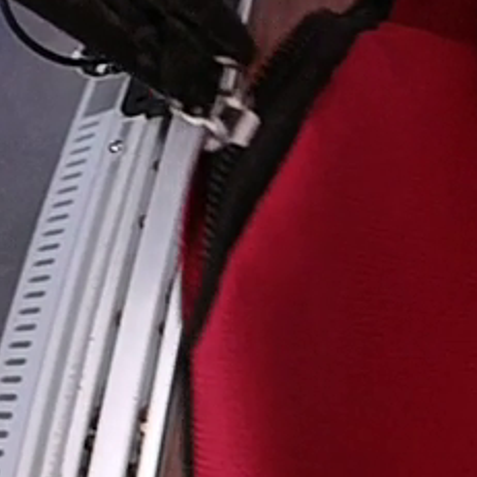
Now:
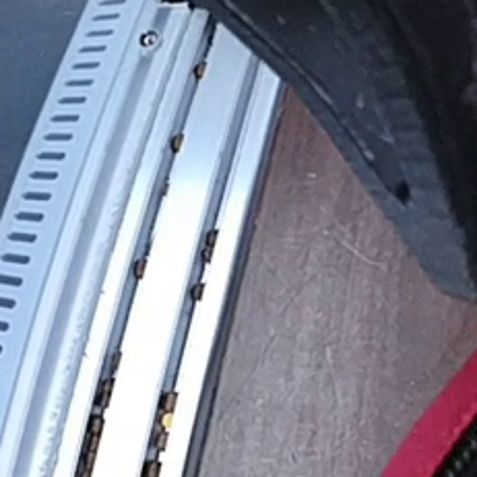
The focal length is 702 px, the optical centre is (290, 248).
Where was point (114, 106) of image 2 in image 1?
[94, 201]
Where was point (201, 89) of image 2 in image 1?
[158, 179]
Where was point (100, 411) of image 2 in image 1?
[93, 432]
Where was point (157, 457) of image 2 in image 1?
[138, 460]
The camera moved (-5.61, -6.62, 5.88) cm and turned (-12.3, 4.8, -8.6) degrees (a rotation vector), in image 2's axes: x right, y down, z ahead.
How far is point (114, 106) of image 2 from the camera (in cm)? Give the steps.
Match in image 1: (94, 201)
Lens distortion: too large to triangulate
Depth by eye ~ 33.6 cm
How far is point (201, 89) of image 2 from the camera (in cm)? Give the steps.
Match in image 1: (158, 179)
Lens distortion: small
Without the rotation = (158, 179) rotated by (12.3, -4.8, 8.6) degrees = (112, -7)
Shift in y = -7 - 89 = -96 px
Pixels from centre = -7 - 248 = -255 px
Depth = (focal length * move down - pixels from centre * move ahead) / shift = (702 * (-6.62) - (-255) * 5.88) / (-96) = (-4647.24 - (-1499.4)) / (-96) = -3147.84 / (-96) = 32.8 cm
